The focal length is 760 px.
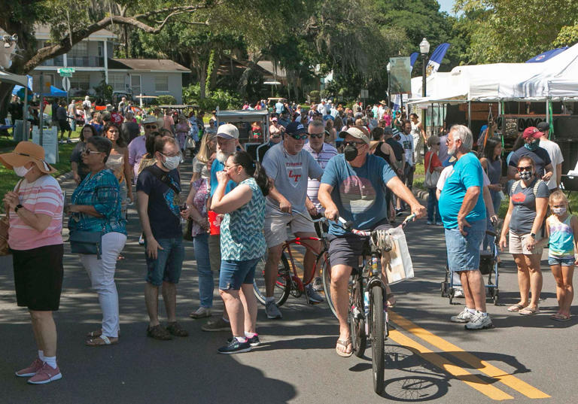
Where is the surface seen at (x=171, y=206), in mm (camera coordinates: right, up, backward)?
(-1032, -40, -6730)

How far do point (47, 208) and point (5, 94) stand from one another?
21439 millimetres

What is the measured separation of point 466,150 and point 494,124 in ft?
40.8

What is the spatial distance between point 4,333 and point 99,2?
28.2 m

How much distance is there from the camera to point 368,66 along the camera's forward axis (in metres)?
68.1

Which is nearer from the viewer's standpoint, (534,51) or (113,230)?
(113,230)

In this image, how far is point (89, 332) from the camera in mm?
6930

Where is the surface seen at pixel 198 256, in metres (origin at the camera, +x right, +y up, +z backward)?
(-0.88, -0.53, -7.40)

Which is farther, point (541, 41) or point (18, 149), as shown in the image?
point (541, 41)

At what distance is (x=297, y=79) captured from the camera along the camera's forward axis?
230ft

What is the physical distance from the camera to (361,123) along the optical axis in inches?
635

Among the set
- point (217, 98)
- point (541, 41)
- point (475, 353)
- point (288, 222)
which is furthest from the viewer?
point (217, 98)

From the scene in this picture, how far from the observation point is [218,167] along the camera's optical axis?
7.02 meters

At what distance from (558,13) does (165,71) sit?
5125cm

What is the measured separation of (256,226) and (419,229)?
784 centimetres

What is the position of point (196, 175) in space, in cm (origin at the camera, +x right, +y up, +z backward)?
(-97, 28, -802)

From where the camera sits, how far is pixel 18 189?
5672mm

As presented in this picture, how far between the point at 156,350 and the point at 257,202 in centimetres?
152

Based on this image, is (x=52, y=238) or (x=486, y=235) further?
(x=486, y=235)

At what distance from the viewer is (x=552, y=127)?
18.3 meters

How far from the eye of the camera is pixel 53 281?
5.64 metres

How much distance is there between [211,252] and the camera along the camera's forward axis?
7.29 metres

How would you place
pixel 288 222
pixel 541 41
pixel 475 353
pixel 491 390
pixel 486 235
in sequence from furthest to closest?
pixel 541 41
pixel 486 235
pixel 288 222
pixel 475 353
pixel 491 390
